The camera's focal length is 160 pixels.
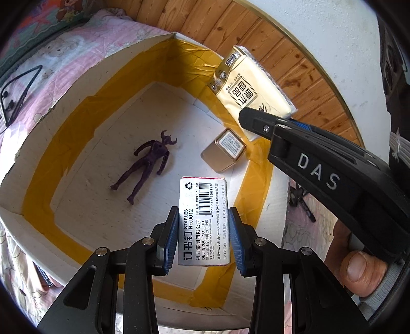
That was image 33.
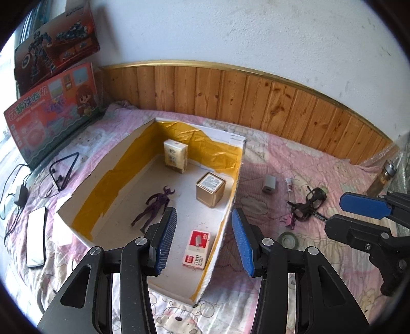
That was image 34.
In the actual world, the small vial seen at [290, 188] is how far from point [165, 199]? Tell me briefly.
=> About 31.4 centimeters.
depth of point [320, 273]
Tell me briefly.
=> It's about 4.8 centimeters away.
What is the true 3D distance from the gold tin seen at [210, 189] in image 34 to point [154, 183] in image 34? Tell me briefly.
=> Somewhere around 14.4 centimeters.
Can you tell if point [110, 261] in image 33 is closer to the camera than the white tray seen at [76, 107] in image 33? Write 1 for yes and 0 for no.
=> 1
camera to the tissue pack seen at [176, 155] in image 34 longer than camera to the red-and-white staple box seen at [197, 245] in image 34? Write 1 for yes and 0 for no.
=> 1
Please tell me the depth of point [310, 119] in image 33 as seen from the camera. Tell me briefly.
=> Estimated at 50.2 centimeters.
